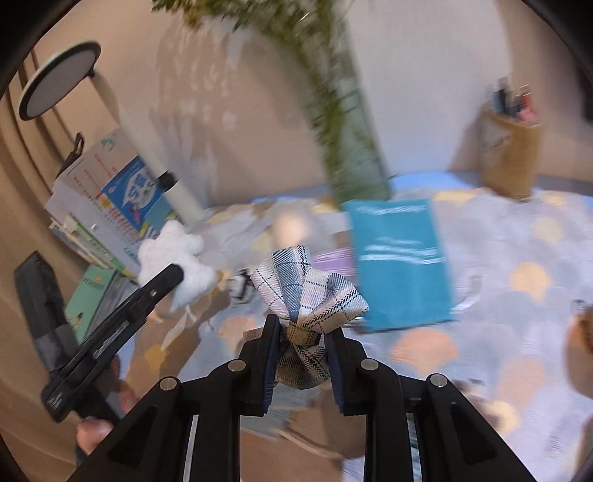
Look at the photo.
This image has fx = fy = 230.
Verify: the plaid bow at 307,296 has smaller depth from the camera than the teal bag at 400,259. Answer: Yep.
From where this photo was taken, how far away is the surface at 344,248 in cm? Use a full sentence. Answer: From the lens, the surface at 344,248 is about 23.2 centimeters away.
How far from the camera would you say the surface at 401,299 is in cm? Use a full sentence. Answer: The distance between the lens and the surface at 401,299 is 16.8 centimeters.
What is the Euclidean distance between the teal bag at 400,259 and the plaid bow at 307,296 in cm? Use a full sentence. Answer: The distance of the teal bag at 400,259 from the plaid bow at 307,296 is about 10.1 centimeters.
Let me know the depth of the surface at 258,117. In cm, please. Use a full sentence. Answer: Relative to the camera, the surface at 258,117 sits at a depth of 31.3 centimeters.
